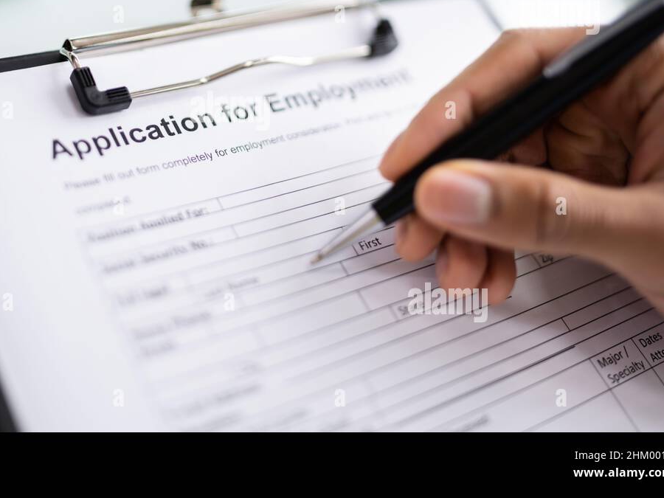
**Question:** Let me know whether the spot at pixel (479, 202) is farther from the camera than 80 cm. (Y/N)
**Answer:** N

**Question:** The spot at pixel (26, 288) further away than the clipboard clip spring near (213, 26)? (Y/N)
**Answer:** N

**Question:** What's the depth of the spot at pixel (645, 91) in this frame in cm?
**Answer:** ~41.8 cm

